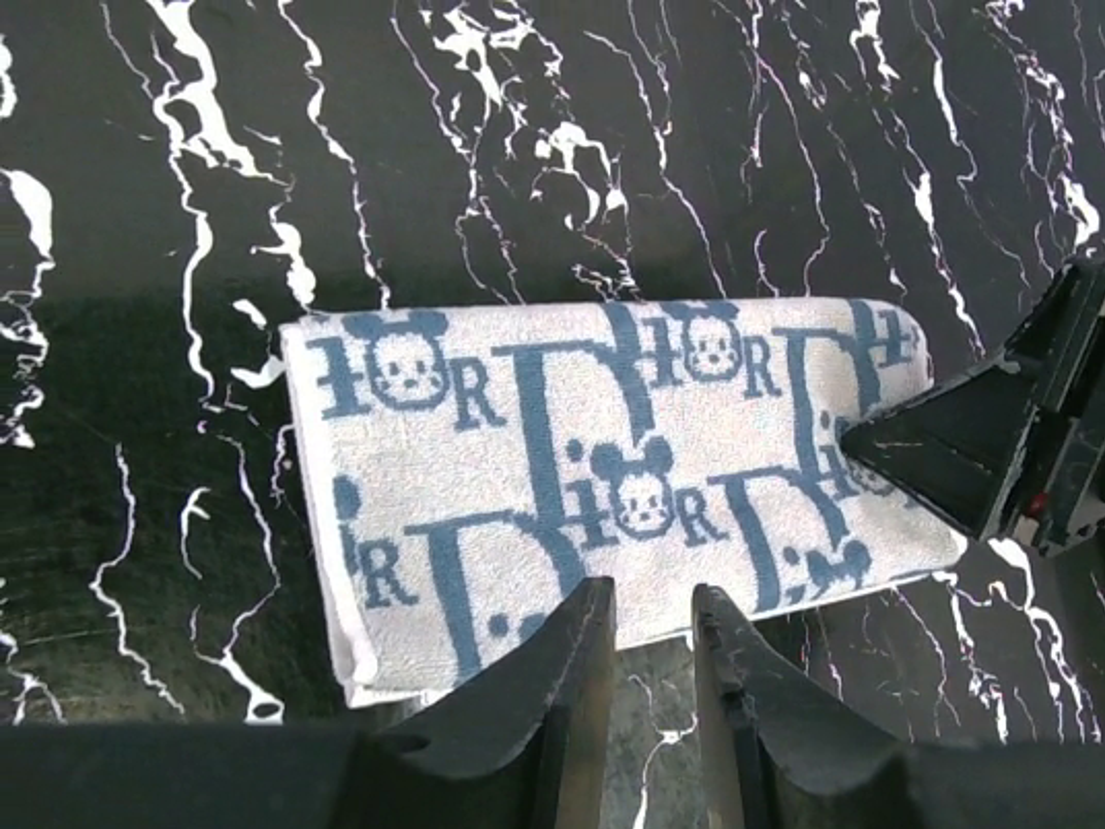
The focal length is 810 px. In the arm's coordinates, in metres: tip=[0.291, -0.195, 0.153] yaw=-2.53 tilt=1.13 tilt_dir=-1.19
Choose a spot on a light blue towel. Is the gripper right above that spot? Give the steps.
Light blue towel: at (501, 454)
Going straight down, the gripper lands at: (472, 636)
Gap right in the picture: about 0.000 m
Gap up in the picture: about 0.057 m
Picture right, in the arm's axes = (cos(yaw), sin(yaw)) = (cos(-2.53), sin(-2.53)) = (-0.819, -0.574)
Picture up, in the arm's axes = (-sin(yaw), cos(yaw)) = (0.574, -0.819)
Move = gap right * picture right + gap up * picture up = 0.000 * (-0.819, -0.574) + 0.057 * (0.574, -0.819) = (0.033, -0.047) m
Target = tip + move = (0.291, -0.195) + (0.033, -0.047) = (0.324, -0.242) m
Distance to move = sqrt(0.033^2 + (-0.047)^2) = 0.057 m
Lined up (within 0.02 m)? 0.057 >= 0.02, so no
